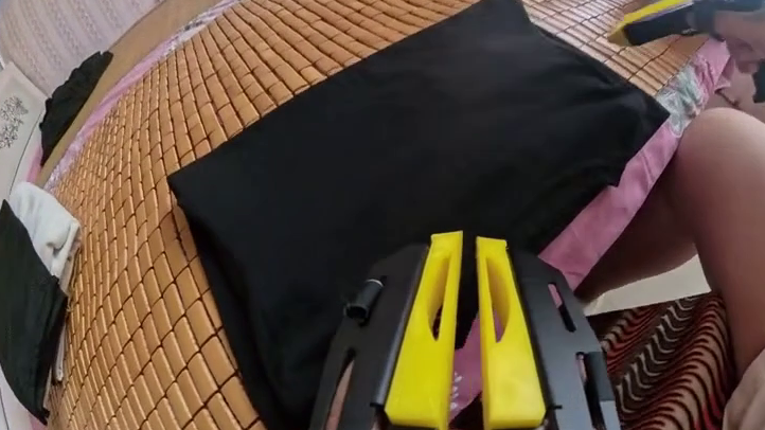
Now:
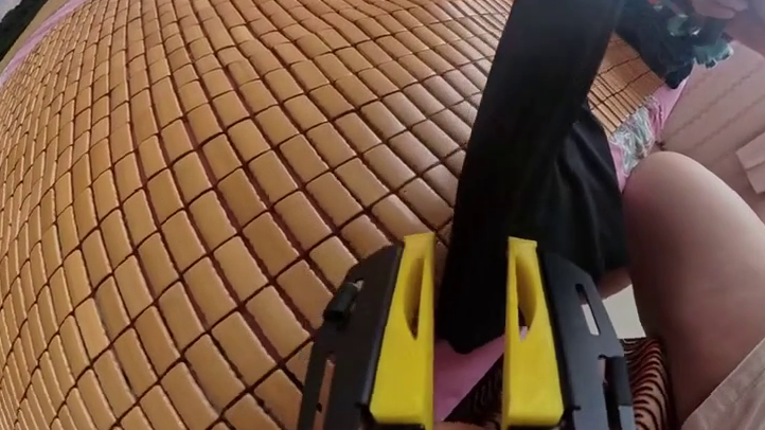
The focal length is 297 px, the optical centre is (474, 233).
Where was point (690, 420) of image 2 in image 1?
[749, 372]
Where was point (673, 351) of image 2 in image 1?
[732, 304]
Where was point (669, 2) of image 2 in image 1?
out of view
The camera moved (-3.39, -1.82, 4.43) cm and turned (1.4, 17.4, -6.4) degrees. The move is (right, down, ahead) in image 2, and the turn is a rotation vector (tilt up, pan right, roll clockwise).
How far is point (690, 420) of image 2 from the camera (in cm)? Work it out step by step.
Match in image 1: (749, 372)
Lens distortion: too large to triangulate
Estimated depth ≈ 19.5 cm
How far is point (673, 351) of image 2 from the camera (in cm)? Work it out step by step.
Match in image 1: (732, 304)
Lens distortion: too large to triangulate
Estimated depth ≈ 25.9 cm
